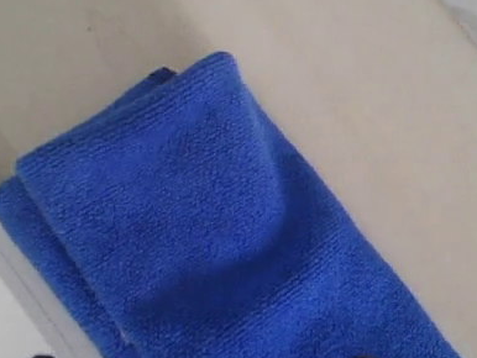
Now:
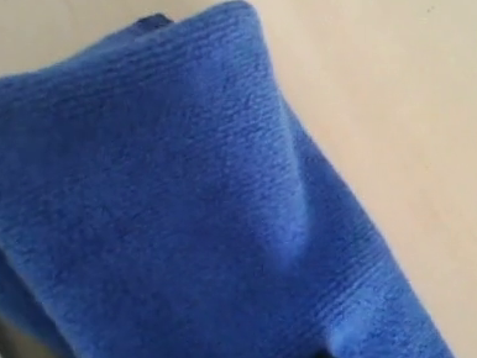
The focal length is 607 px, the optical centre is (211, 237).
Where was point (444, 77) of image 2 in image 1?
[395, 75]
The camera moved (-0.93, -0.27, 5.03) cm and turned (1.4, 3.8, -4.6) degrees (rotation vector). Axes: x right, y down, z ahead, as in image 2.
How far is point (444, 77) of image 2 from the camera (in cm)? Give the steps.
Match in image 1: (395, 75)
Lens distortion: small
Corrected for the turn = (395, 75) rotated by (-1.4, -3.8, 4.6) degrees = (362, 107)
Parallax in x = 362 - 444 = -82 px
Pixels from centre = 362 - 211 = 151 px
Depth = (focal length * move right - pixels from centre * move ahead) / parallax = (607 * (-0.93) - 151 * 5.03) / (-82) = (-564.51 - 759.53) / (-82) = -1324.04 / (-82) = 16.1 cm
